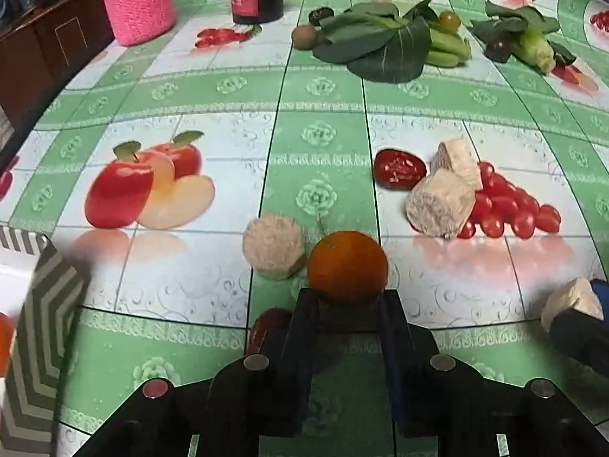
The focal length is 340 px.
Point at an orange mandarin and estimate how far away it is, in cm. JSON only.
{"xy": [348, 265], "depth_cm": 11.7}
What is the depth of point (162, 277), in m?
0.138
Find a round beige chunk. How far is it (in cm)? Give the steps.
Position in the image: (275, 246)
Edge pixels: (272, 212), (275, 279)
Size in the image = sqrt((275 - 272)**2 + (279 - 212)**2) = 67 px
Actual size ~ 2.8 cm
Distance from the camera = focal length * actual size / size in the image = 340 * 2.8 / 67 = 14.2 cm
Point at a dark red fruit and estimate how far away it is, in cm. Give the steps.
Position in the image: (399, 170)
Edge pixels: (394, 190), (403, 150)
Size in the image = sqrt((403 - 394)**2 + (190 - 150)**2) = 41 px
Actual size ~ 2.1 cm
Distance from the camera = focal length * actual size / size in the image = 340 * 2.1 / 41 = 17.4 cm
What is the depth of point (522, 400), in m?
0.063
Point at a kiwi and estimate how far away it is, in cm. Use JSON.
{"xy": [306, 37], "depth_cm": 24.9}
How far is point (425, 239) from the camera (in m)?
0.159
